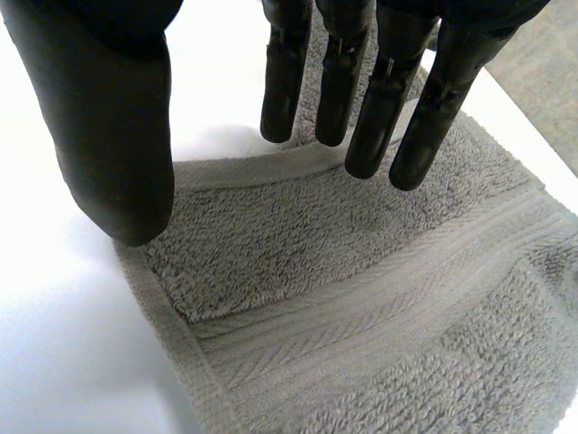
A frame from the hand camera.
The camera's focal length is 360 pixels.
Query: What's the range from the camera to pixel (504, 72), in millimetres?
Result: 808 millimetres
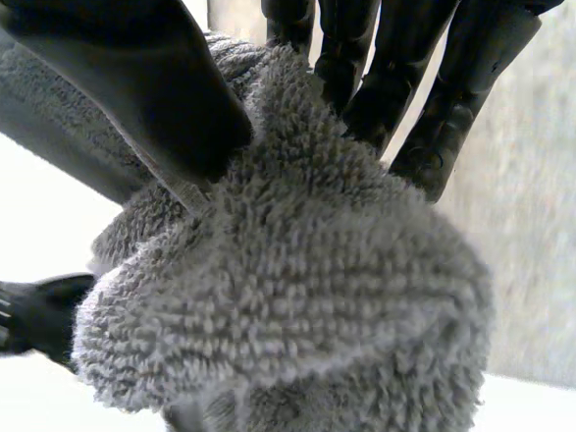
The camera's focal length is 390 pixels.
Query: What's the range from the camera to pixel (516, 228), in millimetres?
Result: 614 millimetres
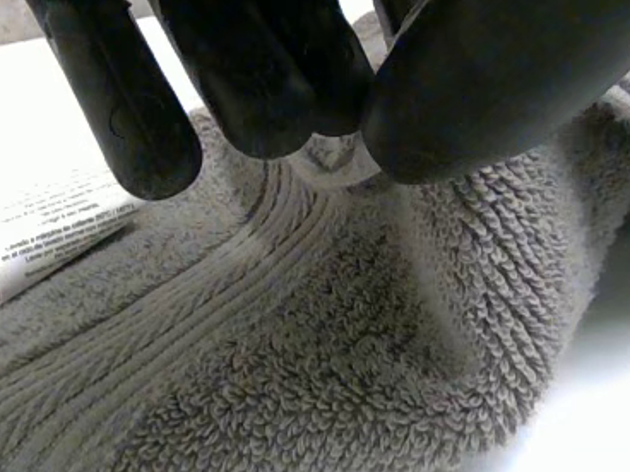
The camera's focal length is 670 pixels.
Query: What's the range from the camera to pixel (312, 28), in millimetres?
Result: 127 millimetres
